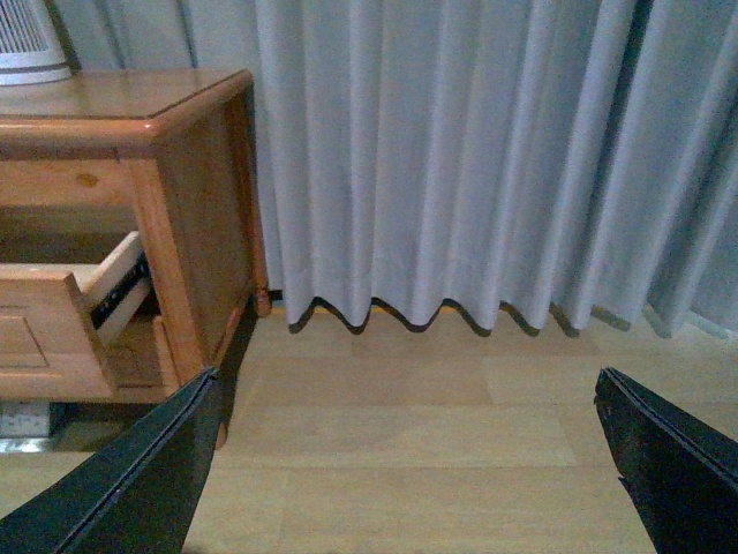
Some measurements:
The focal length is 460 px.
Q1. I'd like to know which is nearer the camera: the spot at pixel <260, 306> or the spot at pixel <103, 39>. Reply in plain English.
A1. Pretty sure it's the spot at pixel <103, 39>.

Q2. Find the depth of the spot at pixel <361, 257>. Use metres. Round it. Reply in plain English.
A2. Its depth is about 0.90 m.

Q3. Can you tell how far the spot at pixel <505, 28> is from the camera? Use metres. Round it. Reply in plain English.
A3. Roughly 0.70 m from the viewpoint.

